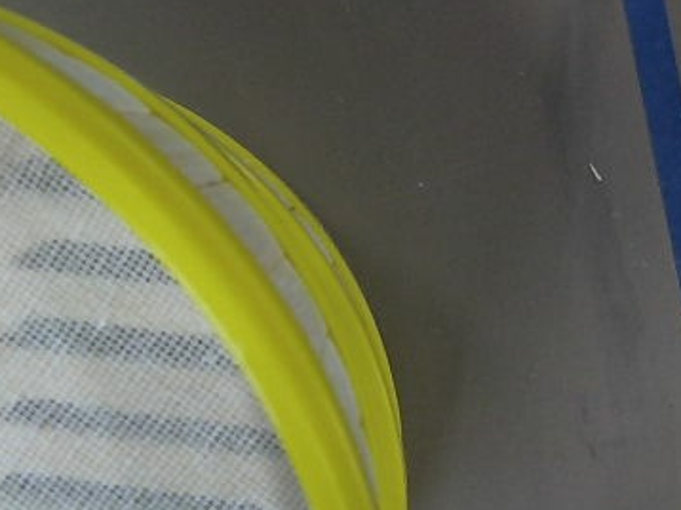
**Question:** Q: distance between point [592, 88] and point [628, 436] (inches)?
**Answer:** Approximately 3.7 inches.

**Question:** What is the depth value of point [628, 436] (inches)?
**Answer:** 9.5 inches or so.

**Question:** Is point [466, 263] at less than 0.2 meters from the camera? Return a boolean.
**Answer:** False

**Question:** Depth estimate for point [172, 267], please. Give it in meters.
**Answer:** It's 0.113 meters away.

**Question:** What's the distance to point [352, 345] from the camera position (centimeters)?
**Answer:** Roughly 18.6 centimeters.

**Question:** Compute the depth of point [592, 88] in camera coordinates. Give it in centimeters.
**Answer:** It's about 23.4 centimeters away.

